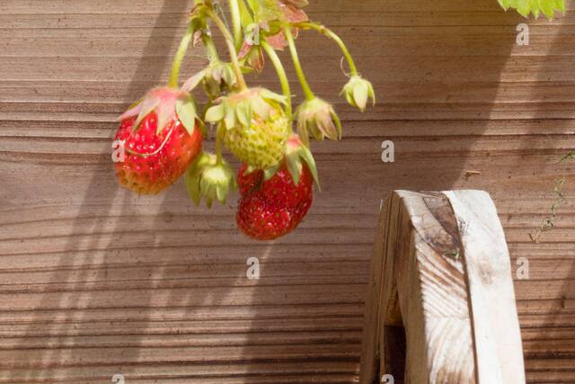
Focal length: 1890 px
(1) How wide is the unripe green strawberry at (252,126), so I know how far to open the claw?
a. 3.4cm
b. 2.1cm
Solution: b.
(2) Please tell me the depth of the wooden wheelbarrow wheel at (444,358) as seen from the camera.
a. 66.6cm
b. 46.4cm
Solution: b.
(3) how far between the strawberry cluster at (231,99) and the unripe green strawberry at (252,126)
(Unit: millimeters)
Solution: 9mm.
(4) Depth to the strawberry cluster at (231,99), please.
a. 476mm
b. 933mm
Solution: a.
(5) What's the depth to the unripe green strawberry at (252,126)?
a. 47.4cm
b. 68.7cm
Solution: a.
